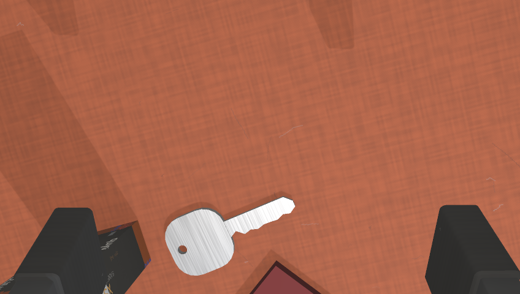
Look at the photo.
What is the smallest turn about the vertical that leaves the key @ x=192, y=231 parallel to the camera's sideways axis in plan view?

24°

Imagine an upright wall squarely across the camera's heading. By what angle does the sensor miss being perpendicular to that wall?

9°

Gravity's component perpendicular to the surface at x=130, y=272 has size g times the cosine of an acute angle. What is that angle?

90°

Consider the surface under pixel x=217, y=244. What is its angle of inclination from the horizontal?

0°

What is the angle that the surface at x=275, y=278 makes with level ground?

0°

